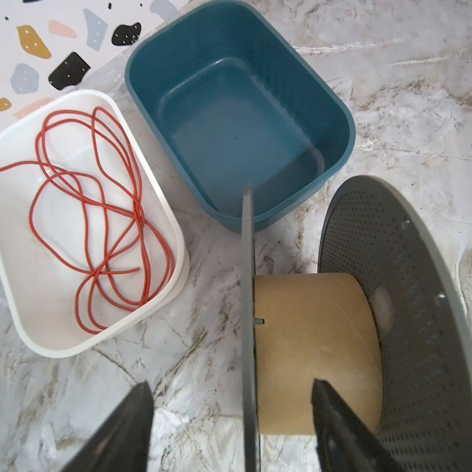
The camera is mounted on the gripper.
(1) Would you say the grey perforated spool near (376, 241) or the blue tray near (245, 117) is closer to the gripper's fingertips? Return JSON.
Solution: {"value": "grey perforated spool"}
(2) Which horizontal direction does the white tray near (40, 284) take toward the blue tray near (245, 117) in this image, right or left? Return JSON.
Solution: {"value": "right"}
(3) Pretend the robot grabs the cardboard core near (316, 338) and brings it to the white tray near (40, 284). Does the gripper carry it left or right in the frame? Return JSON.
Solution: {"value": "left"}
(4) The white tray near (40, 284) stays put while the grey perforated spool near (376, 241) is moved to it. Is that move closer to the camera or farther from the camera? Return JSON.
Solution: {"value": "farther"}
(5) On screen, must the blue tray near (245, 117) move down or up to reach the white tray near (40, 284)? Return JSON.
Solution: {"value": "down"}
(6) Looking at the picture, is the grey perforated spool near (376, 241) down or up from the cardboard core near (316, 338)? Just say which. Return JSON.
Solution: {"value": "up"}
